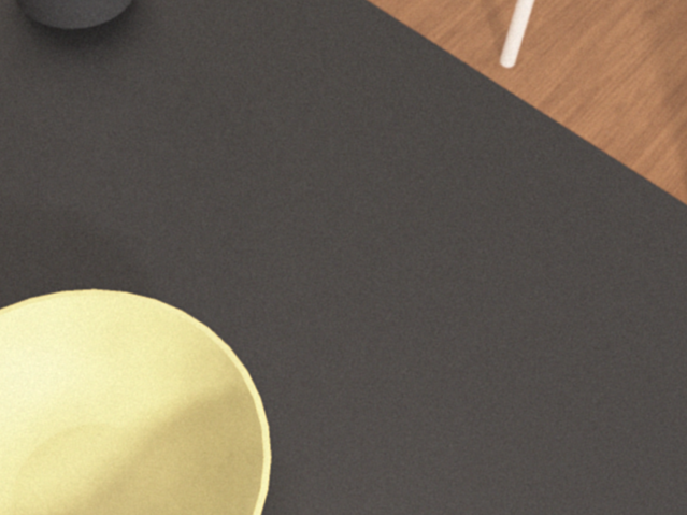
- Give the depth of the spot at pixel x=22, y=397 relative to the camera. Round it. Use a full sentence.
- The spot at pixel x=22, y=397 is at a depth of 21 in.
- Work out how far the spot at pixel x=284, y=476 is from the camera's viewpoint. Round it. Use a full sentence.
- The camera is separated from the spot at pixel x=284, y=476 by 21 in.
- Need depth of the spot at pixel x=11, y=322 from the camera. Round it. Use a full sentence.
- Relative to the camera, the spot at pixel x=11, y=322 sits at a depth of 20 in.
- From this vantage point, how far off is the spot at pixel x=13, y=366? Round it. Use a full sentence.
- Looking through the camera, the spot at pixel x=13, y=366 is about 20 in away.
- i need the depth for the spot at pixel x=112, y=508
Round it. Use a full sentence.
- The distance between the lens and the spot at pixel x=112, y=508 is 20 in.
- How far into the scene is the spot at pixel x=171, y=446, counting from the camera? Round it. Use a full sentence.
- From the lens, the spot at pixel x=171, y=446 is about 21 in away.
